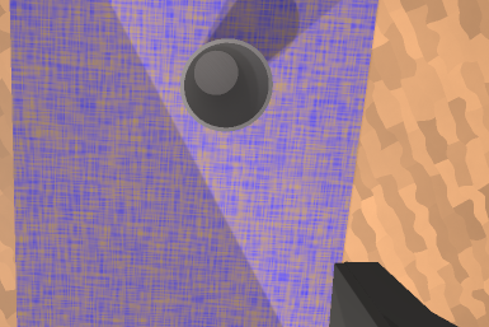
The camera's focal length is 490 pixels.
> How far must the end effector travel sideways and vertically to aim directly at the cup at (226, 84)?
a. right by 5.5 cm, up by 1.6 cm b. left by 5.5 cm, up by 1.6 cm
a
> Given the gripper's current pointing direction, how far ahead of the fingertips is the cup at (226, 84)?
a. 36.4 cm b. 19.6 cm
a
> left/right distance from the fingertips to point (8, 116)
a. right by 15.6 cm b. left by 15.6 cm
b
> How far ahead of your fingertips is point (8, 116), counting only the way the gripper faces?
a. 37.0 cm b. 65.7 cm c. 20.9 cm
a
